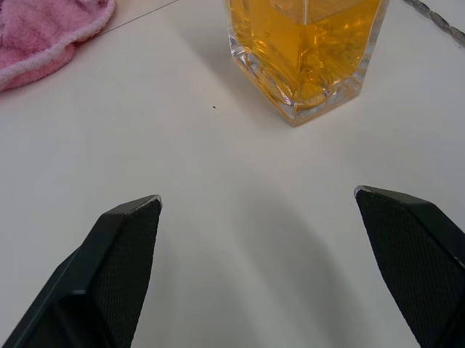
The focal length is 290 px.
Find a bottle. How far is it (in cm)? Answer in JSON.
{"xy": [304, 51], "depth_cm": 14.0}
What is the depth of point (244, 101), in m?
0.19
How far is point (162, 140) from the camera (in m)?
0.18
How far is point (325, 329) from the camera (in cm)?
11.2
